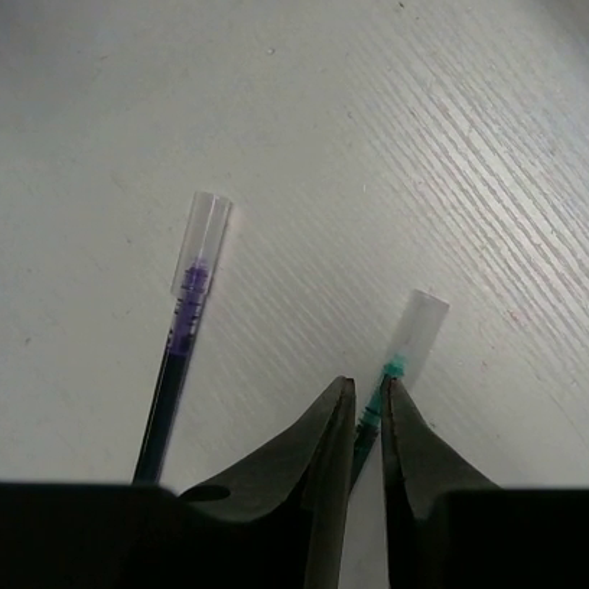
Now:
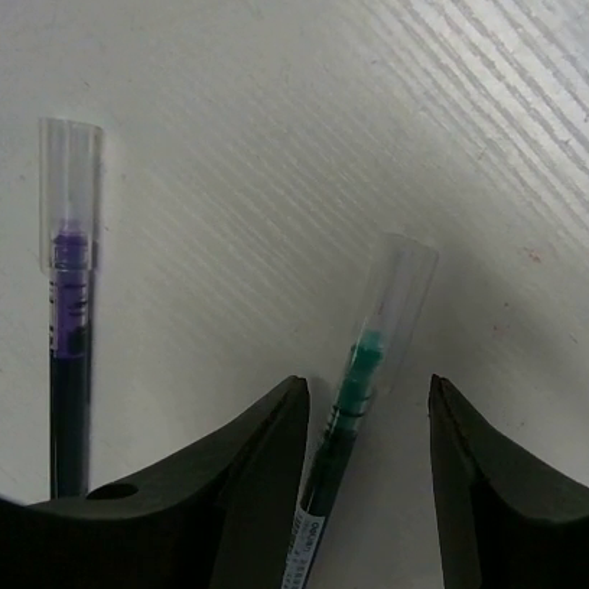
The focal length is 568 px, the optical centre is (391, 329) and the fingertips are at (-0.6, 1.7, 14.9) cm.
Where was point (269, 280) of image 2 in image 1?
[331, 316]
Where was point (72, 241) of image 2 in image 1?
[199, 273]
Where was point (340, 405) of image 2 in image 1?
[371, 407]
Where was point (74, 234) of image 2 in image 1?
[201, 268]
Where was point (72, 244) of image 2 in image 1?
[199, 275]
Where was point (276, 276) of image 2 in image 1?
[336, 314]
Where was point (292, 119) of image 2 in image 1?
[362, 211]
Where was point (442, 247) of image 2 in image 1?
[452, 303]
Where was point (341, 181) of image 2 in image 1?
[389, 254]
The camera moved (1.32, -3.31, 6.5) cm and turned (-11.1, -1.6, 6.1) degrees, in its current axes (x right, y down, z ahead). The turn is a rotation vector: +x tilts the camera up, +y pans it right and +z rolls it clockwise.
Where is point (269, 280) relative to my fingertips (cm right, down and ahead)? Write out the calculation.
In image 1: (331, 316)
Lens distortion: small
Corrected for the turn = (331, 316) rotated by (11.1, 1.6, -6.1) degrees = (339, 210)
Disparity in x = 339 - 269 = 70 px
Pixels from centre = 339 - 391 = -52 px
Depth = (focal length · move right - pixels from centre · move ahead) / disparity = (568 · 1.32 - (-52) · 6.5) / 70 = (749.76 - (-338)) / 70 = 1087.76 / 70 = 15.5 cm
Right of the camera = (x - centre x) · depth / focal length = (269 - 391) · 15.5 / 568 = -3.3 cm
Down from the camera = (y - centre y) · depth / focal length = (280 - 329) · 15.5 / 568 = -1.3 cm
Offset = (right, down, depth) - fingertips = (-3.3, -1.3, 15.5) - (-0.6, 1.7, 14.9) = (-2.7, -3.0, 0.6) cm
Would closing now pinch that exact spot? no
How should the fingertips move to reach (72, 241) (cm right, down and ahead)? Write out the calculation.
In image 1: (199, 273)
Lens distortion: small
Corrected for the turn = (199, 273) rotated by (11.1, 1.6, -6.1) degrees = (199, 180)
Disparity in x = 199 - 72 = 127 px
Pixels from centre = 199 - 391 = -192 px
Depth = (focal length · move right - pixels from centre · move ahead) / disparity = (568 · 1.32 - (-192) · 6.5) / 127 = (749.76 - (-1248)) / 127 = 1997.76 / 127 = 15.7 cm
Right of the camera = (x - centre x) · depth / focal length = (72 - 391) · 15.7 / 568 = -8.8 cm
Down from the camera = (y - centre y) · depth / focal length = (241 - 329) · 15.7 / 568 = -2.4 cm
Offset = (right, down, depth) - fingertips = (-8.8, -2.4, 15.7) - (-0.6, 1.7, 14.9) = (-8.2, -4.1, 0.8) cm
Would closing now pinch that exact spot? no
